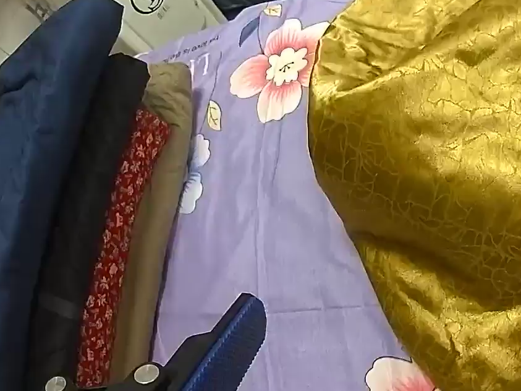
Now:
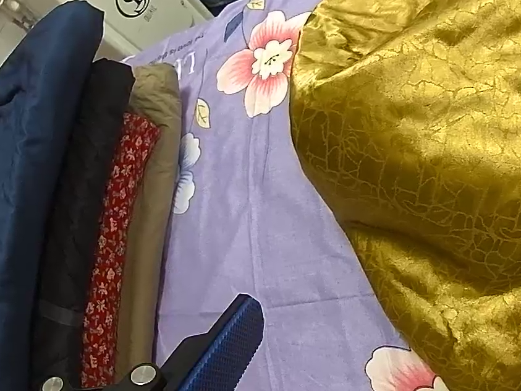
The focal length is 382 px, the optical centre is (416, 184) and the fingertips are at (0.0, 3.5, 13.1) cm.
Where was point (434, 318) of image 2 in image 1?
[438, 331]
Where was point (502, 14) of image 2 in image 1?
out of view
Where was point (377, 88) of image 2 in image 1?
[398, 104]
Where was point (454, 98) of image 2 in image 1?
[471, 118]
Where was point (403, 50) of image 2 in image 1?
[424, 68]
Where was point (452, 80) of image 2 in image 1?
[470, 99]
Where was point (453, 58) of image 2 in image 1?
[472, 78]
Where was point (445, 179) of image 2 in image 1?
[458, 196]
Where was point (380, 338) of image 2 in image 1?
[381, 349]
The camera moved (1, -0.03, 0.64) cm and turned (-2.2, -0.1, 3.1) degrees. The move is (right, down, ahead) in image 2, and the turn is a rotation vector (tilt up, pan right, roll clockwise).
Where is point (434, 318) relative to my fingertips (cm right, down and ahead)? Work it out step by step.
In image 1: (438, 331)
Lens distortion: too large to triangulate
Depth ≈ 29.2 cm
Right of the camera ≈ 1.4 cm
Down from the camera ≈ 10.7 cm
From the fingertips = (right, down, depth) - fingertips = (1.4, 10.7, 29.2) - (0.0, 3.5, 13.1) = (1.4, 7.2, 16.1) cm
Between the fingers? no
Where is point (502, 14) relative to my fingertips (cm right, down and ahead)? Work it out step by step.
In image 1: out of view, so can't triangulate
Depth ≈ 25.3 cm
Right of the camera ≈ 6.3 cm
Down from the camera ≈ -12.4 cm
From the fingertips = (right, down, depth) - fingertips = (6.3, -12.4, 25.3) - (0.0, 3.5, 13.1) = (6.3, -15.9, 12.2) cm
Between the fingers? no
